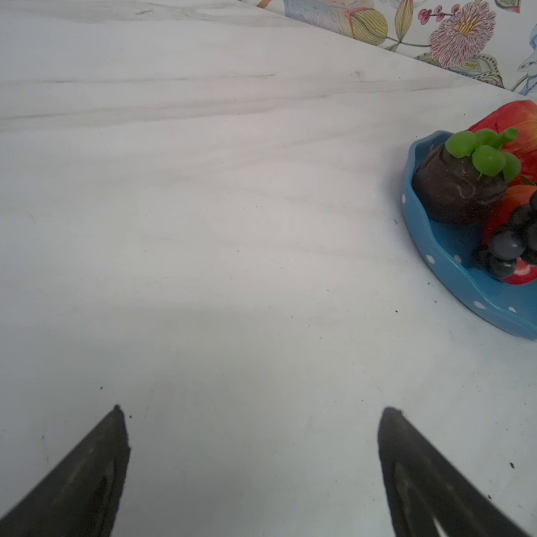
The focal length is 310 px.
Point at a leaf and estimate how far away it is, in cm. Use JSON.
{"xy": [366, 20], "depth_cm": 43.1}
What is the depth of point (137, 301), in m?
0.166
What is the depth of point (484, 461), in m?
0.179
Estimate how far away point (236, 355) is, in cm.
16.8
